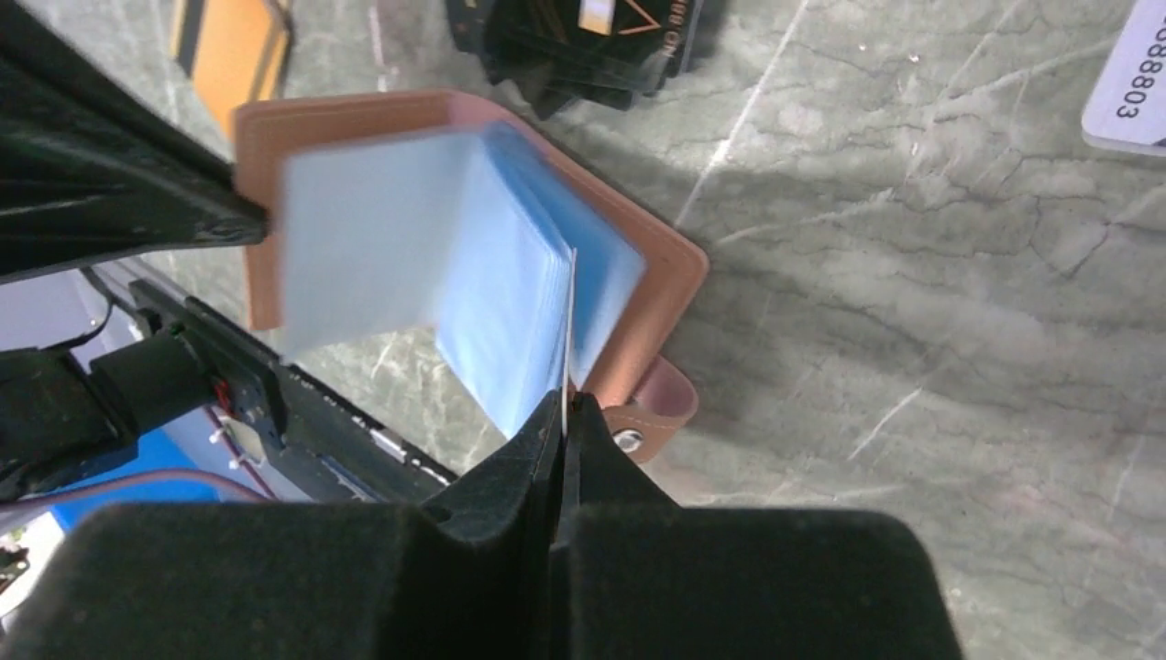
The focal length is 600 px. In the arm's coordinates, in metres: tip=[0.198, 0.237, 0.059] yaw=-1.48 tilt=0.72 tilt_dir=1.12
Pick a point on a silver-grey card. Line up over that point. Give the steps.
Silver-grey card: at (1135, 83)
Spot straight below the gripper: (621, 363)
Error right in the picture ~ 0.085 m
Error up in the picture ~ 0.077 m
Picture right, in the arm's axes = (cos(yaw), sin(yaw)) = (cos(-1.48), sin(-1.48)) = (0.091, -0.996)
Picture up, in the arm's axes = (-sin(yaw), cos(yaw)) = (0.996, 0.091)
Move = error right * picture right + error up * picture up = 0.085 * (0.091, -0.996) + 0.077 * (0.996, 0.091) = (0.084, -0.078) m
New position = tip + move = (0.198, 0.237) + (0.084, -0.078) = (0.282, 0.159) m
Length of the move = sqrt(0.084**2 + (-0.078)**2) = 0.115 m
Lined up before moving (within 0.02 m)? 0.115 >= 0.02, so no
